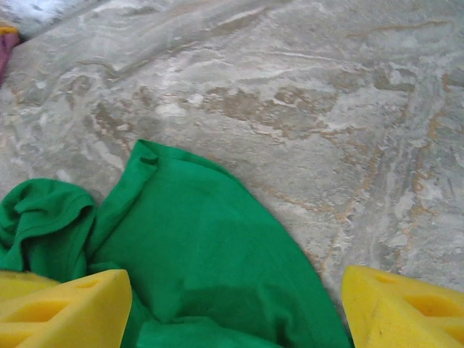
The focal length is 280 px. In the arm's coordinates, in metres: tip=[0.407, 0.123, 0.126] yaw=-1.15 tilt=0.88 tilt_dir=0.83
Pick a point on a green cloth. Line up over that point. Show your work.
Green cloth: at (209, 261)
Going straight down, the gripper lands at: (305, 278)
Offset right in the picture: about -0.068 m
Offset up in the picture: about 0.012 m
Picture right, in the arm's axes = (cos(yaw), sin(yaw)) = (cos(-1.15), sin(-1.15)) = (0.408, -0.913)
Picture up, in the arm's axes = (-sin(yaw), cos(yaw)) = (0.913, 0.408)
Move = offset right * picture right + offset up * picture up = -0.068 * (0.408, -0.913) + 0.012 * (0.913, 0.408) = (-0.017, 0.067) m
Target = tip + move = (0.407, 0.123) + (-0.017, 0.067) = (0.390, 0.190) m
Distance to move = sqrt((-0.017)^2 + 0.067^2) = 0.069 m
Lined up to begin with (within 0.02 m)? 0.069 >= 0.02, so no
